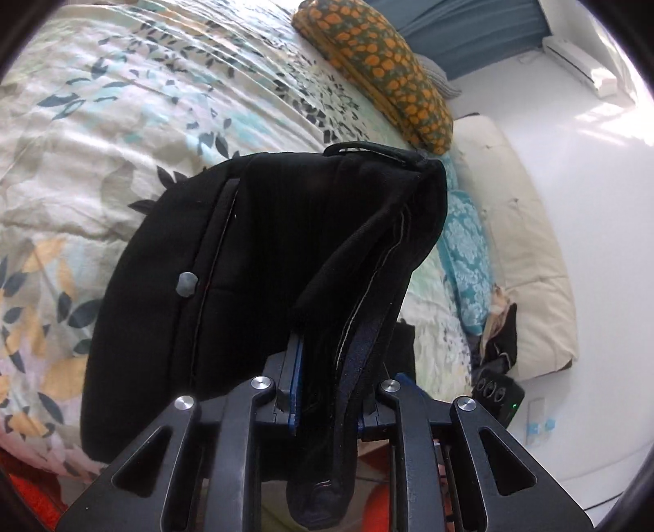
The range offset of pixel (503, 421) beyond pixel (435, 219) is 8.6 cm.
Looking at pixel (115, 254) and pixel (139, 314), what sits nearer the lens is pixel (139, 314).
In terms of distance to the camera, between pixel (254, 71) and pixel (235, 439) the larger belongs to pixel (254, 71).
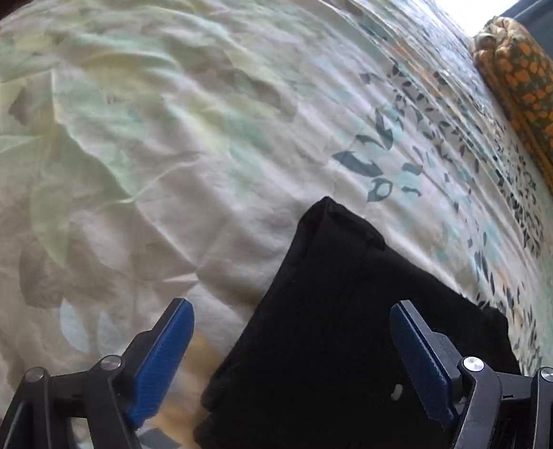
The range offset of pixel (328, 272) beyond pixel (147, 353) is 8.6 cm.
Looking at pixel (483, 247) and pixel (65, 324), what sits nearer the lens is pixel (65, 324).
In terms of distance to the camera, between pixel (243, 193) and pixel (305, 417) the larger belongs to pixel (243, 193).
